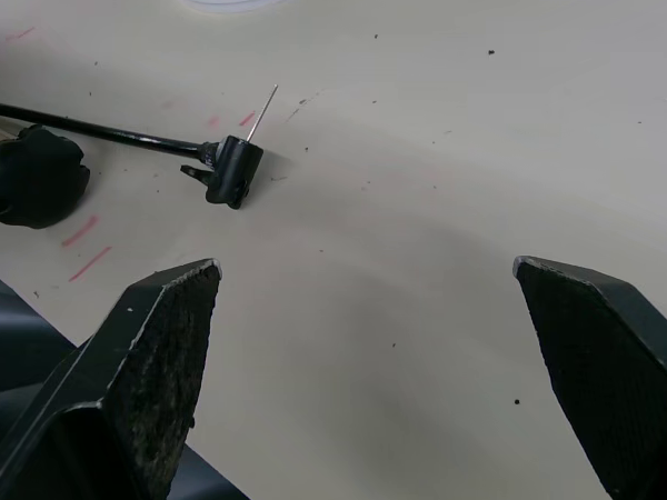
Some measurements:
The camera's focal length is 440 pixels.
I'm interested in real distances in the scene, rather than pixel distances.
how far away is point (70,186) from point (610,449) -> About 22.5 centimetres
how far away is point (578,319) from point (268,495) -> About 10.2 centimetres
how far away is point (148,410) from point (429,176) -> About 15.3 centimetres
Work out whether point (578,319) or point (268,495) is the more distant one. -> Point (268,495)
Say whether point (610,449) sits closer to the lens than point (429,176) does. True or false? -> True
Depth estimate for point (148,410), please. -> About 6.4 centimetres
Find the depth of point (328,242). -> About 17.8 centimetres
